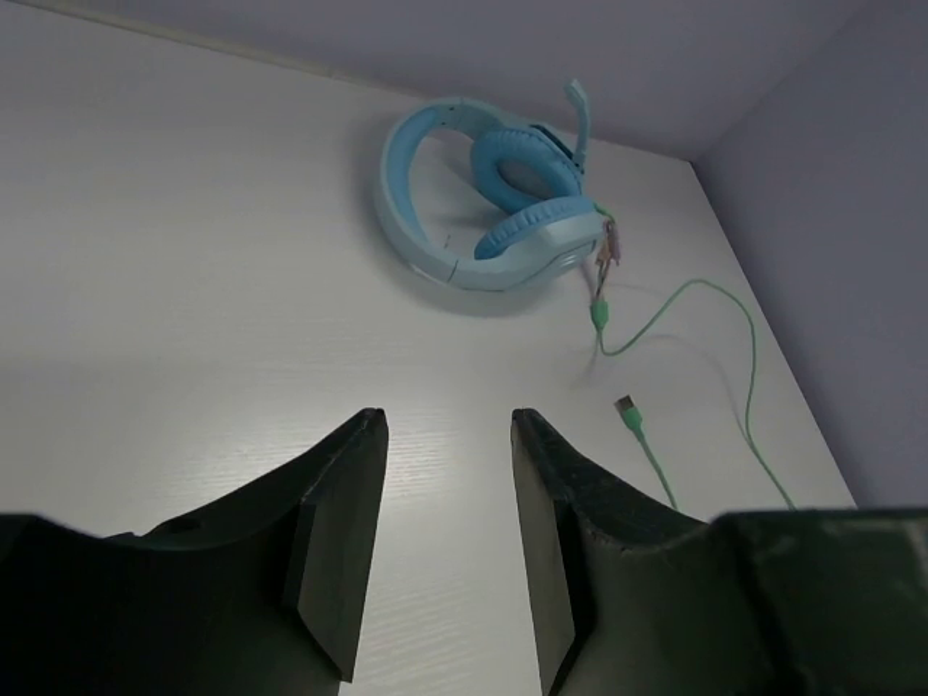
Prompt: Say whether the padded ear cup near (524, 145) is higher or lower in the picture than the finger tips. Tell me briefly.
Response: The padded ear cup near (524, 145) is higher in the picture.

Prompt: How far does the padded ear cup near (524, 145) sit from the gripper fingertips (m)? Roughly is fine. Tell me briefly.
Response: The padded ear cup near (524, 145) is located 0.41 m from the end effector's fingertips.

